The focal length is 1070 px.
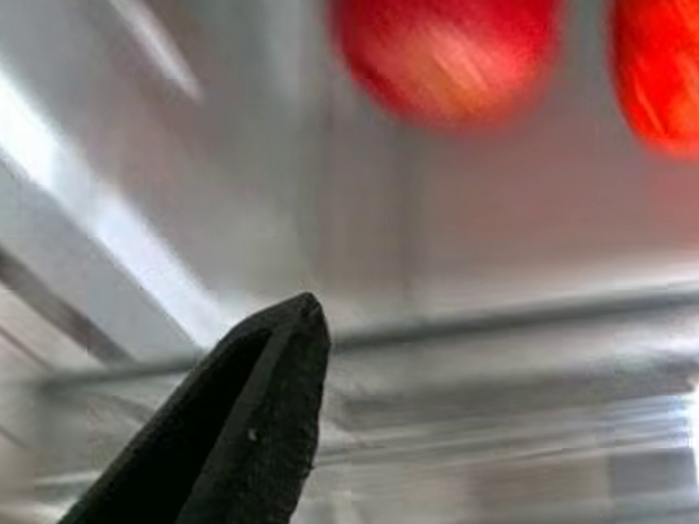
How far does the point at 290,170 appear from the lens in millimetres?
395

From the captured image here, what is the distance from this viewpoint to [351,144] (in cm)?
39.6

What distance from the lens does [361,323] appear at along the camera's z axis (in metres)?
0.390

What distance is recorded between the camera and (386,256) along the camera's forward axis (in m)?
0.391

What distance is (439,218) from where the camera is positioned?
39.1 cm

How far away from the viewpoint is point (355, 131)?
396mm

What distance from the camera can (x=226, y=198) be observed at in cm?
38.9
